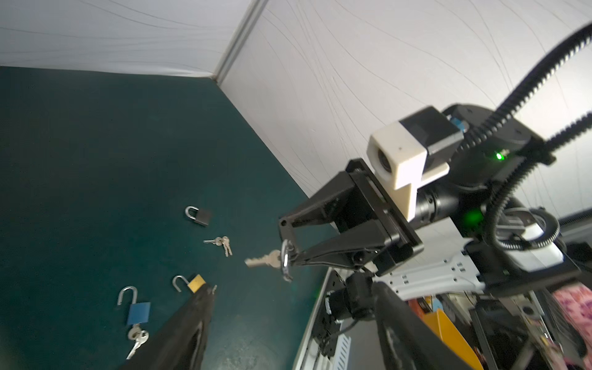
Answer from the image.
**Question:** Suppose you drive the end effector forward by 7 centimetres. Would you still come up short of the blue padlock? Return a boolean.
**Answer:** True

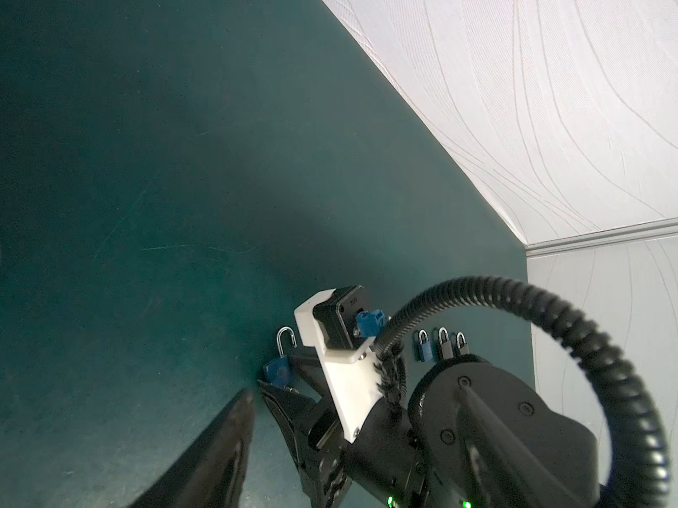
**Question:** Suppose you drive the end effector forward by 10 centimetres. Would you still come up short of the padlock at [423, 350]? Return a boolean.
**Answer:** True

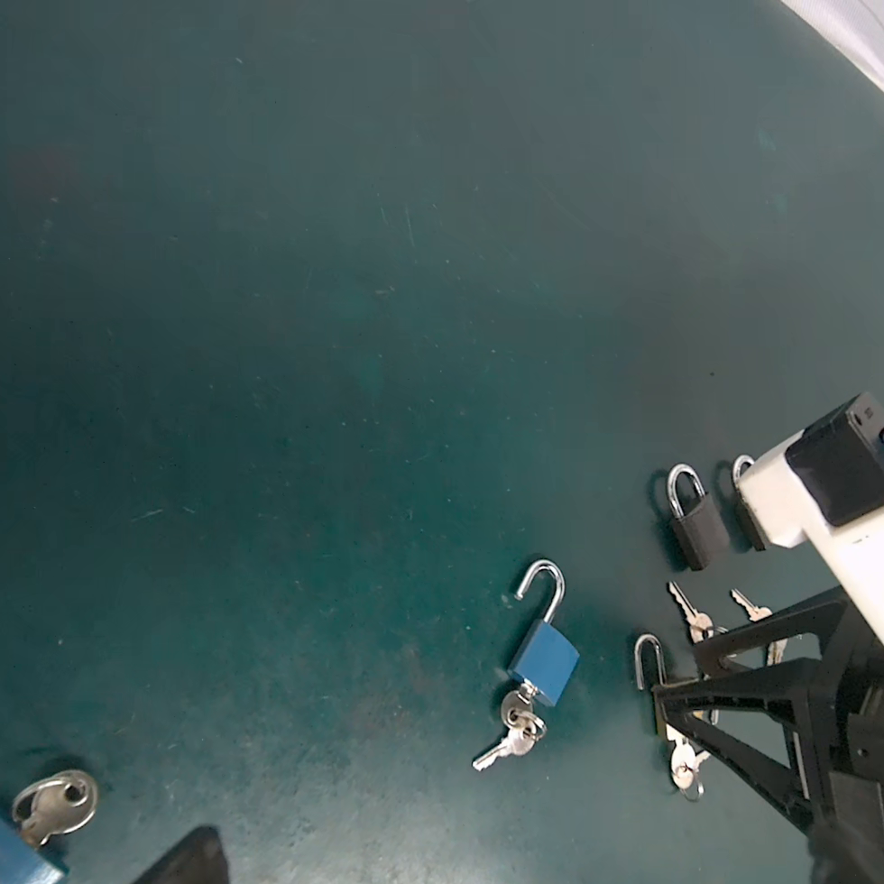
**Question:** Suppose you drive the end effector forward by 10 centimetres. Would you still come up short of the dark grey padlock at [698, 528]? Return a boolean.
**Answer:** True

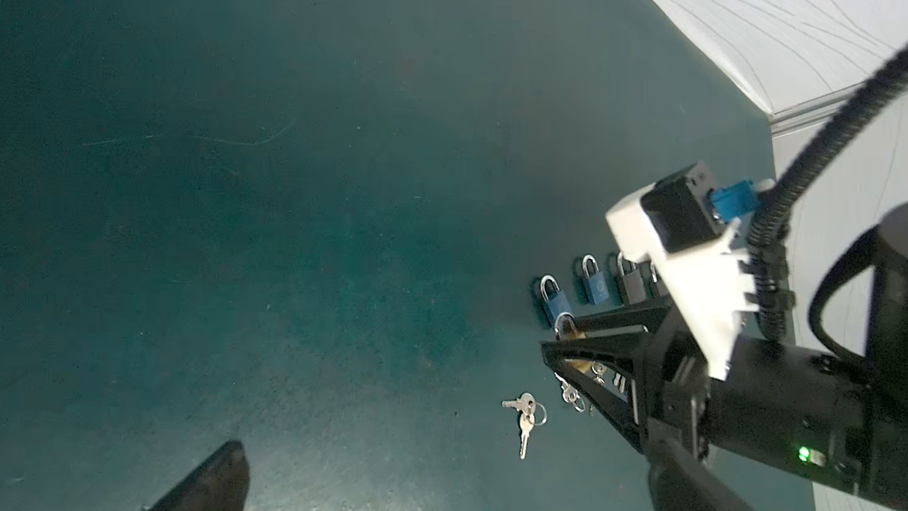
**Question:** Suppose you drive the end effector forward by 7.1 centimetres. Would you still come up short of the key at [528, 418]? Return a boolean.
**Answer:** True

